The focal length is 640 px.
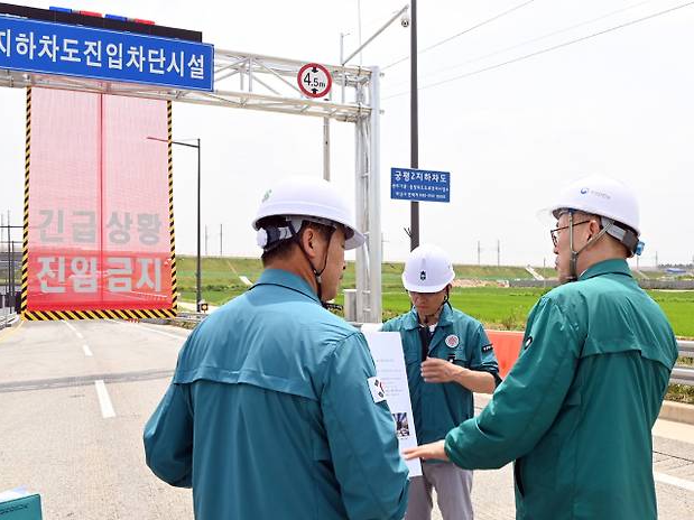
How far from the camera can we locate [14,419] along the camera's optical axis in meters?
9.04

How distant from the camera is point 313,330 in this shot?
168 cm

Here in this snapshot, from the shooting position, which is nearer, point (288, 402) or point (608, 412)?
point (288, 402)

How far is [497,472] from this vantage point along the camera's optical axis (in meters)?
6.28

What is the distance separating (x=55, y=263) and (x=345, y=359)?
35.1 ft

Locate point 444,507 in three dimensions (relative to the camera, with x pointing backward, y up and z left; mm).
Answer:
(-3272, -1259, -497)

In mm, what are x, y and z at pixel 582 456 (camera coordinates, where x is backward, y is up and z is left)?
(-2024, -620, -742)

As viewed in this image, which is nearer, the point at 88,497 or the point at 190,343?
the point at 190,343

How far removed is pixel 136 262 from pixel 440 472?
927cm

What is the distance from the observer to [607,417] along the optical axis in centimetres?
201

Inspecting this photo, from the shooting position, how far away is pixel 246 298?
6.12 ft

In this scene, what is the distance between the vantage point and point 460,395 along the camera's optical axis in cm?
331

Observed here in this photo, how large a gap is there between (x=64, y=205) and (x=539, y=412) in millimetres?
10720

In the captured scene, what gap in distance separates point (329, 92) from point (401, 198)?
9.93ft

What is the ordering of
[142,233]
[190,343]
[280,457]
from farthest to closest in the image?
[142,233] > [190,343] > [280,457]

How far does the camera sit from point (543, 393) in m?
2.04

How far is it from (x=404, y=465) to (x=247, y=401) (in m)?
0.45

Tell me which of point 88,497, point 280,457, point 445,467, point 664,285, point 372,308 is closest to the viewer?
point 280,457

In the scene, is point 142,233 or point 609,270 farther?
point 142,233

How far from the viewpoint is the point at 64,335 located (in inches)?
1101

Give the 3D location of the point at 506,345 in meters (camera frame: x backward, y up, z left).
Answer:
(-10.24, -1.37, -2.54)

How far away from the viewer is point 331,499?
5.54 feet

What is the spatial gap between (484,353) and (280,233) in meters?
1.84
